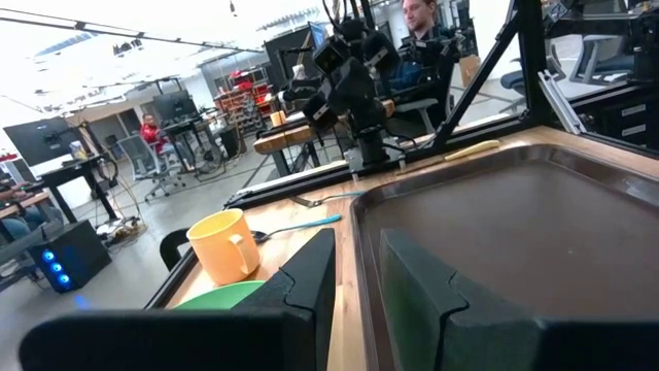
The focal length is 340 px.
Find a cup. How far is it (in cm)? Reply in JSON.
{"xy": [220, 237], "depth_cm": 47.0}
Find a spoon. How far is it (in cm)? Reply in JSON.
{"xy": [325, 221], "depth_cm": 59.9}
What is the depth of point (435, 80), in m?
1.777
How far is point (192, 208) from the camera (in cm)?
392.6
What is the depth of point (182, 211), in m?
3.915
